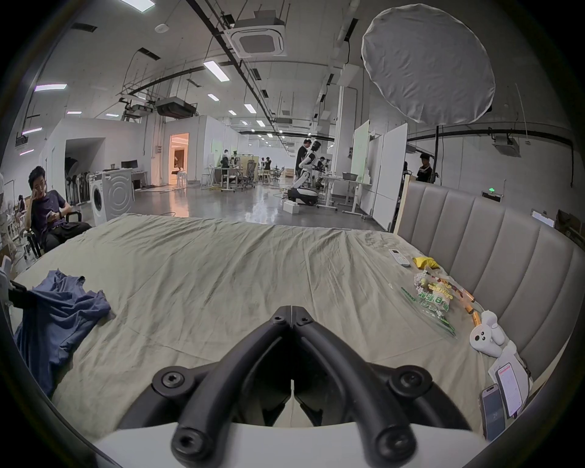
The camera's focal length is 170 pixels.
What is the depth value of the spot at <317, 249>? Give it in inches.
27.0
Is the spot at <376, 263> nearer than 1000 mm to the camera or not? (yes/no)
Yes
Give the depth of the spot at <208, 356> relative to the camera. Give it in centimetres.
23.0
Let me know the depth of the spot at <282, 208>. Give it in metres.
3.557
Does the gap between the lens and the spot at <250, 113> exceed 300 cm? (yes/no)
Yes
